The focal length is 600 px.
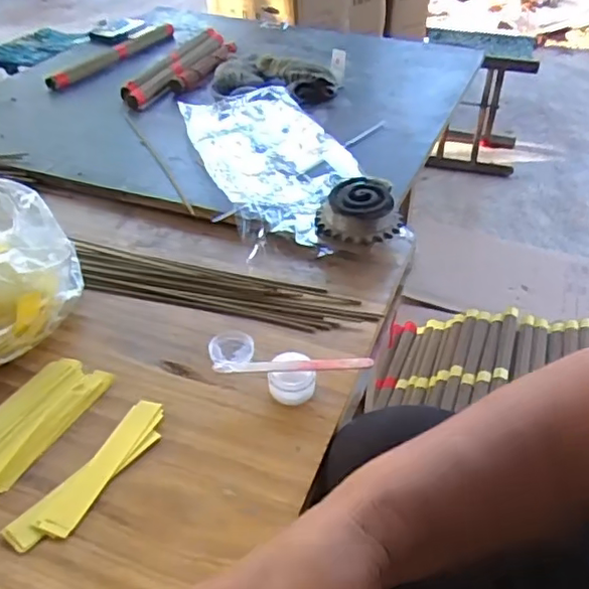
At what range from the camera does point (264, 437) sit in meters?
0.440

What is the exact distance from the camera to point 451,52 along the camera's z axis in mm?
1041

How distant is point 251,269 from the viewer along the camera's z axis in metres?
0.590

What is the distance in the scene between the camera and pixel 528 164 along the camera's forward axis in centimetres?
163.1

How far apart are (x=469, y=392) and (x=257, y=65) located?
1.951 feet

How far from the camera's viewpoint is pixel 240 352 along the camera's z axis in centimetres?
50.3

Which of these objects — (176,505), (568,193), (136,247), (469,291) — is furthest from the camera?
(568,193)

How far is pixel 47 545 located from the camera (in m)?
0.371

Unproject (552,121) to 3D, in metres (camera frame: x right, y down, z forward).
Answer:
(0.802, -0.536, 1.867)

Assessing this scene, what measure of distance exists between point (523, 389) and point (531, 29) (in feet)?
8.315

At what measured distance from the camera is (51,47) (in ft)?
5.473

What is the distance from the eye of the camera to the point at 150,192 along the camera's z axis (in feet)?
2.184

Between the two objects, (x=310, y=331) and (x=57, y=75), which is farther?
(x=57, y=75)

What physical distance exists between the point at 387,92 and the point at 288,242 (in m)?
0.427

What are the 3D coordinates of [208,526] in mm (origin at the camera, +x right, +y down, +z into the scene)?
(-55, 151, 385)

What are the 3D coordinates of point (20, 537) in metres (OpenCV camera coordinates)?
(-0.172, 0.153, 0.373)

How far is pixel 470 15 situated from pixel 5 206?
244.5cm

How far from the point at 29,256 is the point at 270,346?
210 mm

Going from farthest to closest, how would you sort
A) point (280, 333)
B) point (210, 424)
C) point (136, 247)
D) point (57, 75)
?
1. point (57, 75)
2. point (136, 247)
3. point (280, 333)
4. point (210, 424)

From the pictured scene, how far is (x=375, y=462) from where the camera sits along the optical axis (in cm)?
27.1

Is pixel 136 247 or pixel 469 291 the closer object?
pixel 136 247

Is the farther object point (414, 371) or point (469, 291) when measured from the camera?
point (469, 291)

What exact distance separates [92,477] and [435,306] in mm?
871
